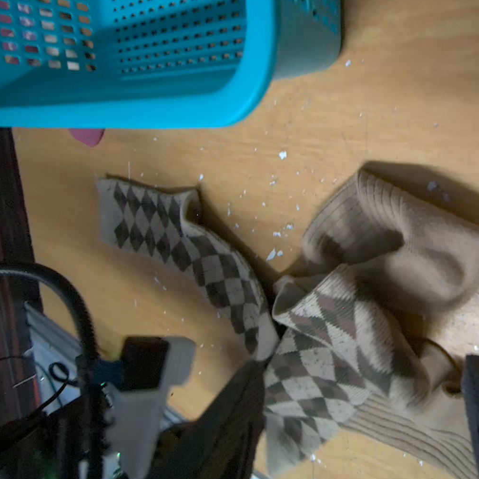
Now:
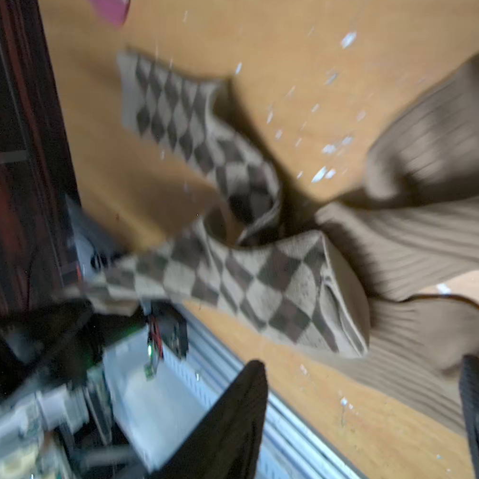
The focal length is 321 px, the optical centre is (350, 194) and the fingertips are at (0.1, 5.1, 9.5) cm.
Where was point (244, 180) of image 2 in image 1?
[218, 268]
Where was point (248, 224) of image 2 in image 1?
[223, 307]
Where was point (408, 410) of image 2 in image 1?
[380, 447]
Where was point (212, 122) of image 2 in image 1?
[186, 224]
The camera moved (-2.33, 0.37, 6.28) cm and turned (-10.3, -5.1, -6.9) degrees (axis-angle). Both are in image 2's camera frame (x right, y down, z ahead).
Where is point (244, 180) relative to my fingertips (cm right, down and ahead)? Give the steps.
Match in image 1: (218, 268)
Lens distortion: small, but non-square pixels can throw off triangulation
Estimated depth: about 26.0 cm
Right of the camera = (x - centre x) * depth / focal length = (244 - 350) * 26.0 / 321 = -8.6 cm
Down from the camera = (y - centre y) * depth / focal length = (180 - 194) * 26.0 / 321 = -1.1 cm
From the fingertips = (right, down, depth) - fingertips = (-8.6, -1.1, 26.0) - (0.1, 5.1, 9.5) = (-8.7, -6.2, 16.5) cm
Between the fingers? no
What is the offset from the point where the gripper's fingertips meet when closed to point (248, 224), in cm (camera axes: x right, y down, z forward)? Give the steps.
Match in image 1: (223, 307)
Lens distortion: small
With the camera's turn undone = (223, 307) rotated by (10.3, 5.1, 6.9) degrees = (251, 230)
Shift in y = 230 - 224 = 6 px, too small to triangulate
Estimated depth: about 26.2 cm
Right of the camera: about -8.4 cm
Down from the camera: about 2.3 cm
From the fingertips = (right, down, depth) - fingertips = (-8.4, 2.3, 26.2) - (0.1, 5.1, 9.5) = (-8.5, -2.8, 16.7) cm
Between the fingers? no
